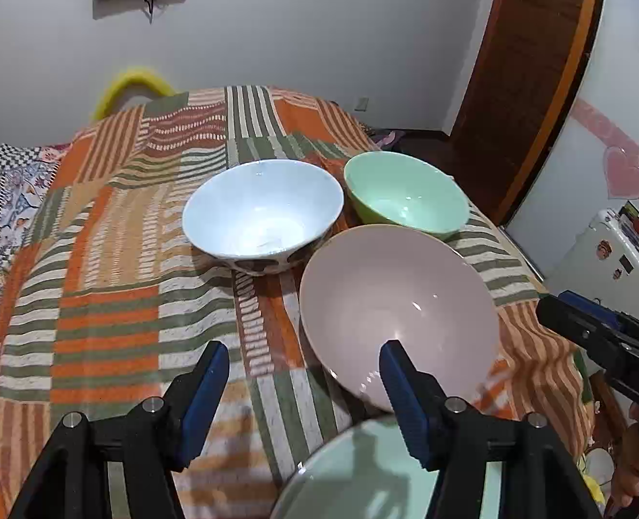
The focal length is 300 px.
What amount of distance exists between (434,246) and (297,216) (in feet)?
0.45

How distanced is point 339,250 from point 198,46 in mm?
1379

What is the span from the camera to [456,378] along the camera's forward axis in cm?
19.1

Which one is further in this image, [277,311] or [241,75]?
[241,75]

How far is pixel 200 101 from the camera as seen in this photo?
0.57 metres

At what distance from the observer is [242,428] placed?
0.580ft

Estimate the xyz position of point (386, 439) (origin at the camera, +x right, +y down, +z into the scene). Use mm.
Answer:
(49, 126, 179)

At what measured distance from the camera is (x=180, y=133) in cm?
49.9

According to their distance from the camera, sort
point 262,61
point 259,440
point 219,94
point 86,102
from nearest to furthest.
point 259,440 < point 219,94 < point 86,102 < point 262,61

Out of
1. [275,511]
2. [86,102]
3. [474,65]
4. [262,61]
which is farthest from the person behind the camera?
[474,65]

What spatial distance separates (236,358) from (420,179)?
300 millimetres

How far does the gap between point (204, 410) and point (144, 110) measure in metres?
0.73

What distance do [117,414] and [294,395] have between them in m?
0.15

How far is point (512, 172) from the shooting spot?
1629 mm

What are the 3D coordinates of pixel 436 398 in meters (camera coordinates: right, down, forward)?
(0.037, 0.043, 0.080)

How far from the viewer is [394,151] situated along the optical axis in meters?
1.50

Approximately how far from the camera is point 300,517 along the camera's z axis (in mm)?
135

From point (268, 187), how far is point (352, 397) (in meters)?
0.22

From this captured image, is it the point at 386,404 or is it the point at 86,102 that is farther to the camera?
the point at 86,102

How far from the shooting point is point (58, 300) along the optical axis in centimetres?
22.0

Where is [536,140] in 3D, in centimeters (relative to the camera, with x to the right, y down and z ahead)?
(93.6, -51.9, 94.9)

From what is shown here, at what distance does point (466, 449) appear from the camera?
0.06 m
